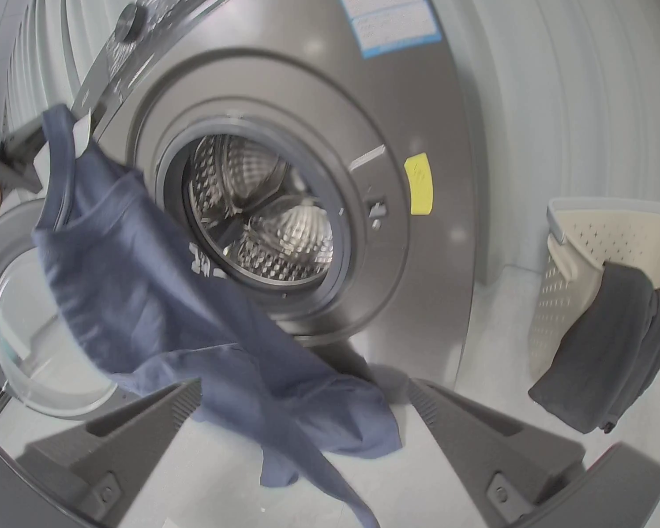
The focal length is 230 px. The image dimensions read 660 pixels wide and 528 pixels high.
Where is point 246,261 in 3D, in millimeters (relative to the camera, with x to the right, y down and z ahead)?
(-188, -5, 496)

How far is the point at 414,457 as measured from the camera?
363 millimetres

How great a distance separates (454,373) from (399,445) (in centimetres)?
19.6

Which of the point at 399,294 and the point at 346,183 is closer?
the point at 346,183

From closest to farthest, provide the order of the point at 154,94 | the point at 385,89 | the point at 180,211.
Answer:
the point at 385,89 < the point at 154,94 < the point at 180,211

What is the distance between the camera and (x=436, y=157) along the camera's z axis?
0.186 metres

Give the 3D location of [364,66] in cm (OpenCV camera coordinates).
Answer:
(3.4, -16.3, 15.6)

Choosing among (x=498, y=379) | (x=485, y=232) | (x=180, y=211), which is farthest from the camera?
(x=485, y=232)

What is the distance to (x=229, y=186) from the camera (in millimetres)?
595

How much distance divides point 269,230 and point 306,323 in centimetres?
36.7

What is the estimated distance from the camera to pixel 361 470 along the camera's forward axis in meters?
0.365

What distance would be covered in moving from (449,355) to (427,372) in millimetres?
59

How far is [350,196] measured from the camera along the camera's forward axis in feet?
0.776

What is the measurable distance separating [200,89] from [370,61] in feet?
0.614

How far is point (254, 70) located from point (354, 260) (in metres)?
0.234

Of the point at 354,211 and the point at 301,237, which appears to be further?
the point at 301,237

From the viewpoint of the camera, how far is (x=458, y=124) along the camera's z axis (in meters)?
0.165

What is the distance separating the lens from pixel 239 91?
0.192m

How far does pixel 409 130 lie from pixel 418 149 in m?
0.018

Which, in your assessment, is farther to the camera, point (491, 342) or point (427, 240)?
point (491, 342)

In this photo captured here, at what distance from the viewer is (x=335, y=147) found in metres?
0.211

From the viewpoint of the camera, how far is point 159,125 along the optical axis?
229mm

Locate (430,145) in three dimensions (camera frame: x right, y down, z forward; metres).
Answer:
(0.090, -0.103, 0.182)
